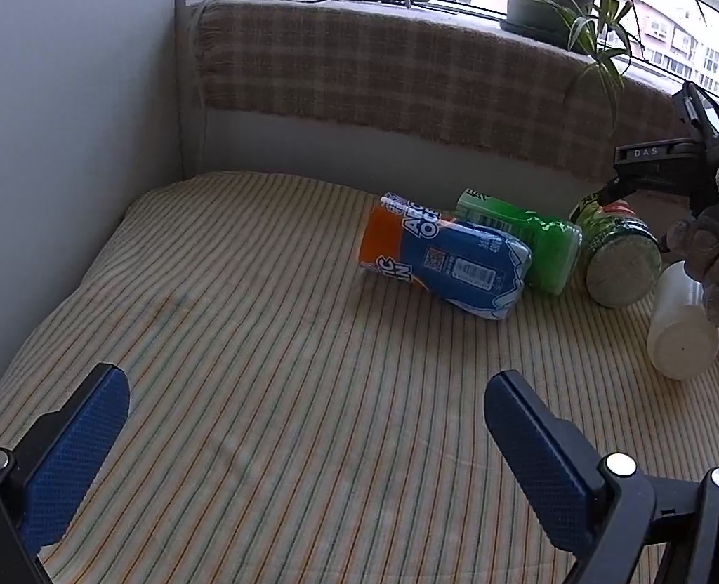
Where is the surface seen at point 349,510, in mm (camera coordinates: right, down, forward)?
(-2, 114, 205)

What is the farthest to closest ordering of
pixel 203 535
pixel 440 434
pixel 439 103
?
pixel 439 103 → pixel 440 434 → pixel 203 535

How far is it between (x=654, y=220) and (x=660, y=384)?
0.278 meters

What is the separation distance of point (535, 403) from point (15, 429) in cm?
26.5

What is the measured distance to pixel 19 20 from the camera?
0.602 feet

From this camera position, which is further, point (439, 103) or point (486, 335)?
point (439, 103)

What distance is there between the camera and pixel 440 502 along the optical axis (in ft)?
0.709

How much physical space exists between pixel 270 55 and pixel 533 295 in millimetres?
370

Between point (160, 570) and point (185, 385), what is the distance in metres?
0.116

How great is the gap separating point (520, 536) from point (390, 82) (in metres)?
0.430

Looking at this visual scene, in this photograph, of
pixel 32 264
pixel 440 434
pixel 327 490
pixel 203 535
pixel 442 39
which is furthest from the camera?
pixel 442 39

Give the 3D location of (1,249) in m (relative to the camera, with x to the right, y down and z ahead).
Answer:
(-0.259, -0.025, 0.235)

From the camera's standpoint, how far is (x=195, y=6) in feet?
1.291

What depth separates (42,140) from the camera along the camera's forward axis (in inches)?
10.00

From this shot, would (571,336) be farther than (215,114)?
No

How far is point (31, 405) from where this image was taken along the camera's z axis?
0.202m

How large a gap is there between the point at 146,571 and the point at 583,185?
54.8 cm

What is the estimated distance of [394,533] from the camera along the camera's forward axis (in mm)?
198

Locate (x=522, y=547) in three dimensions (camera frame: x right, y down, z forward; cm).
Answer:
(9.3, 14.0, 19.5)

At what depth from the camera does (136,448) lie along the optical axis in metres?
0.204

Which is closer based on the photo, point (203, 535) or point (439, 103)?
point (203, 535)

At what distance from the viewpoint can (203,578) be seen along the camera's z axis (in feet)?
0.528

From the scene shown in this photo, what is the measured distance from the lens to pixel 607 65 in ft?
1.103
